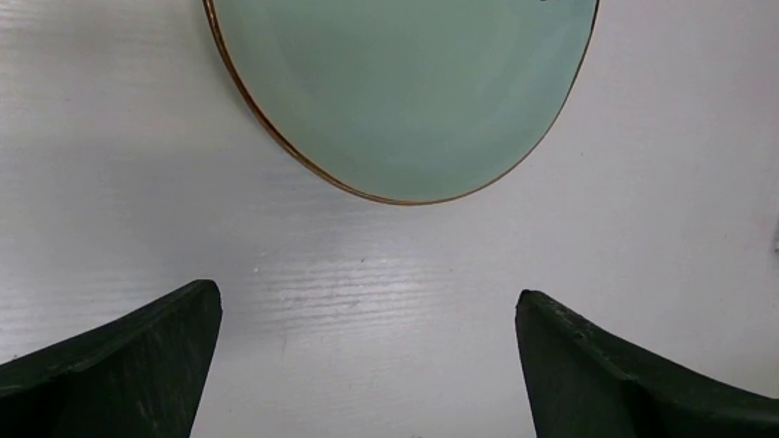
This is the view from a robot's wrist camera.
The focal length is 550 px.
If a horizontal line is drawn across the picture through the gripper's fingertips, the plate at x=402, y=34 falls above it.
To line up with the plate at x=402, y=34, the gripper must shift right.
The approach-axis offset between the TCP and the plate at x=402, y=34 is 14.9 cm.
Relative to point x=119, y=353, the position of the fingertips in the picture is higher.
